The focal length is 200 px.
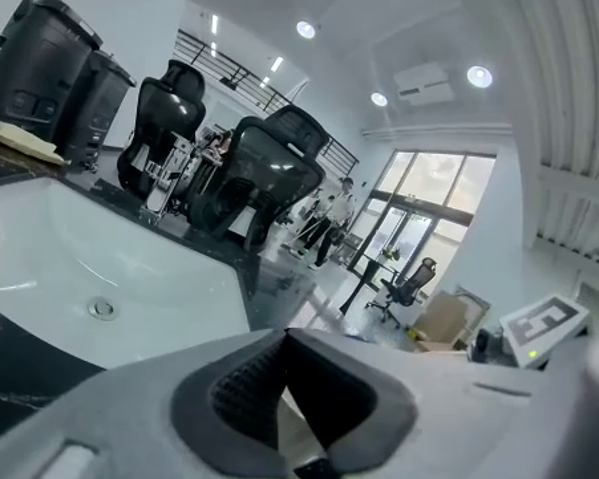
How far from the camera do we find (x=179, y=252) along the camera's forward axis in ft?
1.09

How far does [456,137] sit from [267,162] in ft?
19.39

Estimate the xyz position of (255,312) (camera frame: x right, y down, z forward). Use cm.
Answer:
(-6.6, 11.3, 29.4)

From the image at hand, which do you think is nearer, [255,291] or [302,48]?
[255,291]

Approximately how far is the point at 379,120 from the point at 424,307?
578.2 cm

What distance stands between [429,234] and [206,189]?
16.707 feet

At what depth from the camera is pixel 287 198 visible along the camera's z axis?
41.31 inches

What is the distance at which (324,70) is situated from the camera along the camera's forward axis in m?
4.76

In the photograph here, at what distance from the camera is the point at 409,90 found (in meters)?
4.10

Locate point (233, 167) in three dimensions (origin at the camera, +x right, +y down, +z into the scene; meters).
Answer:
(-0.308, -0.336, 0.870)

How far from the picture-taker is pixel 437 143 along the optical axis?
4801 millimetres

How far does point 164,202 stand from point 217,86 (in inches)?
231.67

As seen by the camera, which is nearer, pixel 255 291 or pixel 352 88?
pixel 255 291

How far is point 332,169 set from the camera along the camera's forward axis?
20.937 feet

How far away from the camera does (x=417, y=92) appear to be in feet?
13.06

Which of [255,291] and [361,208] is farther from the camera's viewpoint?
[361,208]

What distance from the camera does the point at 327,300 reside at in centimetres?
53.0

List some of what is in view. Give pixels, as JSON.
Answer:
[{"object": "thin pale strip", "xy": [290, 409]}]
